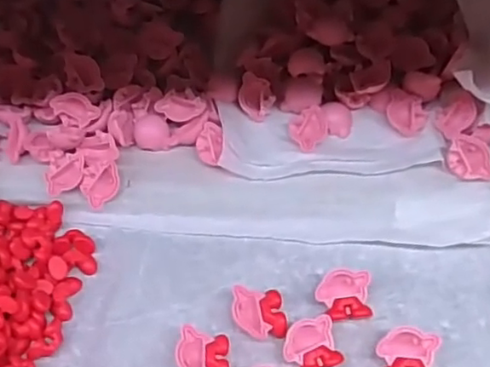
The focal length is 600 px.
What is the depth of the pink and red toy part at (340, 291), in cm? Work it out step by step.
Edges: (314, 294), (367, 294)
Physical size ≈ 3.5 cm
Size in the image = 367 − 314 = 53 px
Depth = focal length × physical size / size in the image = 600 × 3.5 / 53 = 39.6 cm
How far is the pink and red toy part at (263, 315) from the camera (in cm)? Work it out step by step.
Edges: (232, 316), (286, 316)
Physical size ≈ 3.6 cm
Size in the image = 286 − 232 = 54 px
Depth = focal length × physical size / size in the image = 600 × 3.6 / 54 = 40.0 cm
